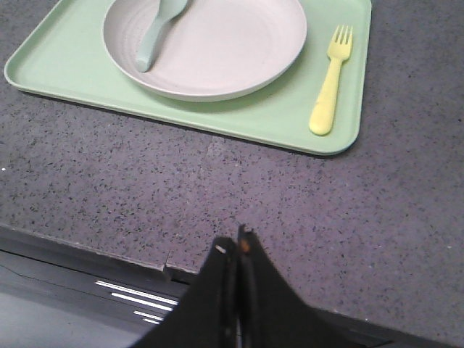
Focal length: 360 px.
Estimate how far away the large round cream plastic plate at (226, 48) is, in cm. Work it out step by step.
True size ≈ 20.3 cm
Opposite edges: (107, 50), (299, 50)
Size in pixels = 299 - 107 = 192 px
Depth = focal length × true size / size in pixels = 360 × 20.3 / 192 = 38.1 cm
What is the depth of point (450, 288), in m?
0.27
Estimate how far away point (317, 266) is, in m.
0.28
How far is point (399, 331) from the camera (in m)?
0.26
